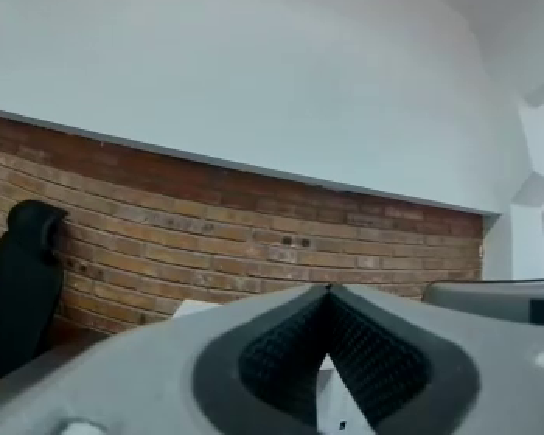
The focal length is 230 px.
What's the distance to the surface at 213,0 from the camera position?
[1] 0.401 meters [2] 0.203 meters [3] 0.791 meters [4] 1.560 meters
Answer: [3] 0.791 meters
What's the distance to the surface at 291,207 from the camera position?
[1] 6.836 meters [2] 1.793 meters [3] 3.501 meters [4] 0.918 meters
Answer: [4] 0.918 meters
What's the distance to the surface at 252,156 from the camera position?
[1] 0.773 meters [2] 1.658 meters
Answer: [1] 0.773 meters
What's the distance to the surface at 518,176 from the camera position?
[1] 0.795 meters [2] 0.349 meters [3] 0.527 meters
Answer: [1] 0.795 meters
